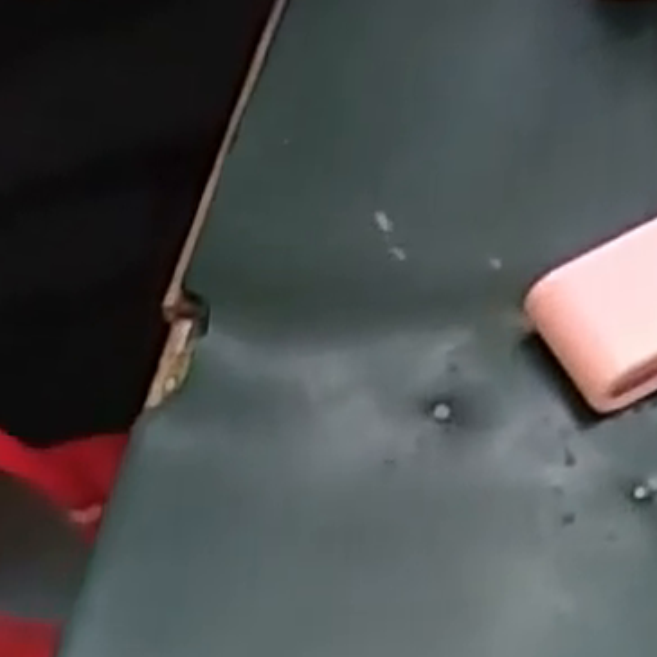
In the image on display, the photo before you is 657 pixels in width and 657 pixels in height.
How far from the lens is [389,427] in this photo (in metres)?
0.405

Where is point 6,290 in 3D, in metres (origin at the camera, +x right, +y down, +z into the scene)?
(-0.152, -0.018, 0.687)

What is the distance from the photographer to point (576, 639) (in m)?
0.377

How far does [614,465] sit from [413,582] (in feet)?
0.220

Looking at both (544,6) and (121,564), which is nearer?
(121,564)

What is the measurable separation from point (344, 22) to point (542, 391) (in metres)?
0.171

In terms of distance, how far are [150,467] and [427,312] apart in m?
0.096

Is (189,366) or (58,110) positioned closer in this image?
(189,366)

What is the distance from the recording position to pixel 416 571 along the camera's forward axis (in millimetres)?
381

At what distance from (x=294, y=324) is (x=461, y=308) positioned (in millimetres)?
51

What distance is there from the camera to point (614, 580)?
0.386m

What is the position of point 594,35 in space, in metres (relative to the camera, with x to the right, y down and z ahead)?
(0.098, -0.107, 0.516)

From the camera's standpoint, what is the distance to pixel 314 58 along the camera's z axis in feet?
1.702

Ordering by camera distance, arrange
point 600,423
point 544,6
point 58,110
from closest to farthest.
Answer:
point 600,423 → point 544,6 → point 58,110

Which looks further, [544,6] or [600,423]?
[544,6]

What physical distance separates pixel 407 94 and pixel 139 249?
0.605ft

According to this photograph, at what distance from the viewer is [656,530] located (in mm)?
394

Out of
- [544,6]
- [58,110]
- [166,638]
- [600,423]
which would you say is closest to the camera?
[166,638]

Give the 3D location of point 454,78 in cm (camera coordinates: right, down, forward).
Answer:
(4.6, -9.2, 52.3)

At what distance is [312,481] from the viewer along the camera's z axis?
393mm

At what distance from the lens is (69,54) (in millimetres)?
579

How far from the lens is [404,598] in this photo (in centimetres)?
37.7

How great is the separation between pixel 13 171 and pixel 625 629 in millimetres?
372
